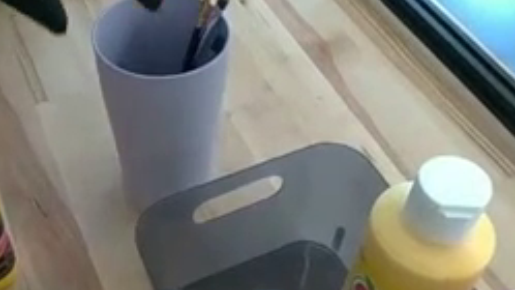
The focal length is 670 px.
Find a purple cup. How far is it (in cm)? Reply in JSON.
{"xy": [164, 88], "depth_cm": 34.3}
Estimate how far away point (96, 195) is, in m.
0.459
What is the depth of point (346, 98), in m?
0.511
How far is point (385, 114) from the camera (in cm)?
49.9
